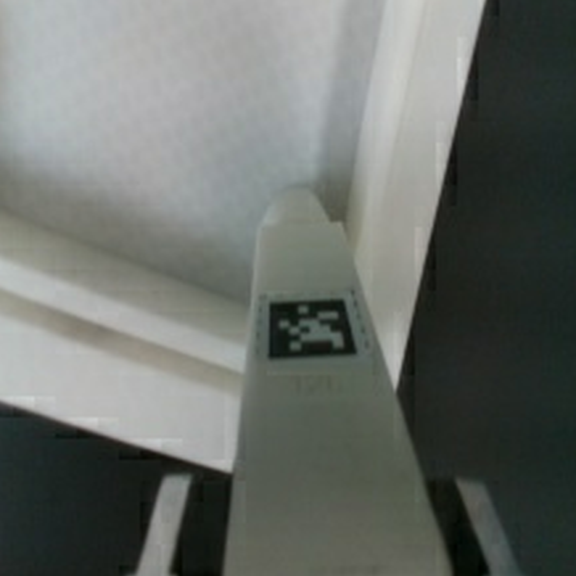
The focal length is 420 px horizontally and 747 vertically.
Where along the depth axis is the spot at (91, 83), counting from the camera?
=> It's about 16.9 centimetres away.
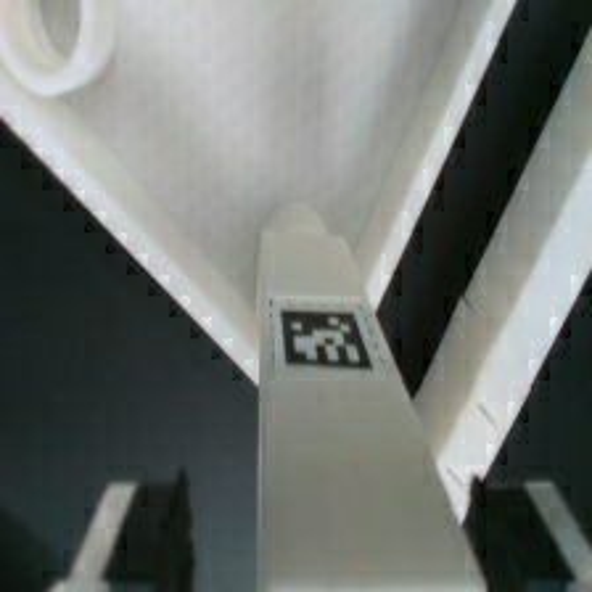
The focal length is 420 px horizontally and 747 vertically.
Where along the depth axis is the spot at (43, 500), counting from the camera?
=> It's about 19.6 centimetres away.
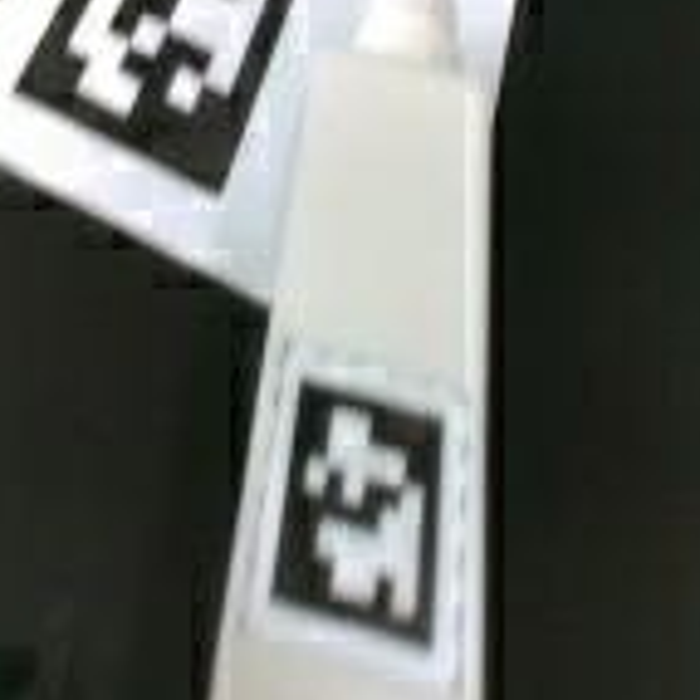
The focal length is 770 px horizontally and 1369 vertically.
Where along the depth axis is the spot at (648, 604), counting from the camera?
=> It's about 12.8 centimetres away.
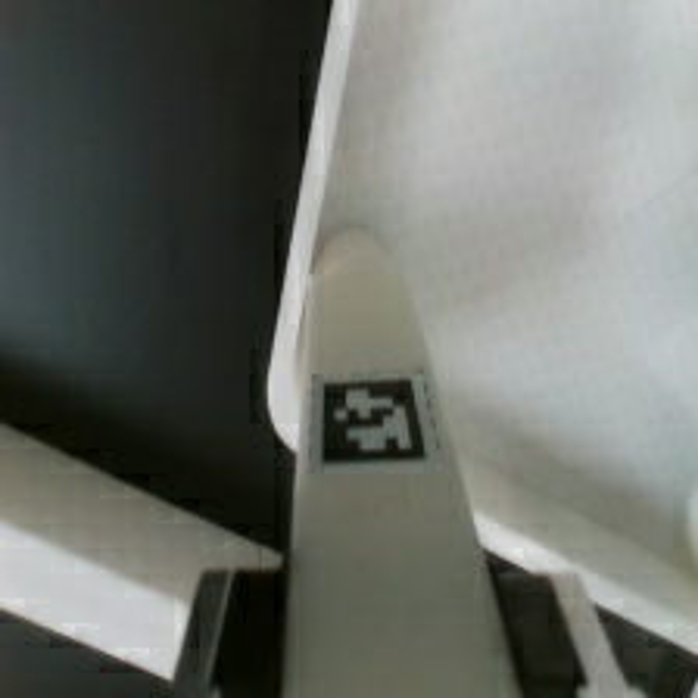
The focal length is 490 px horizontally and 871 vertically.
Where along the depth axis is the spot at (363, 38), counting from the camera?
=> It's about 16.3 centimetres away.
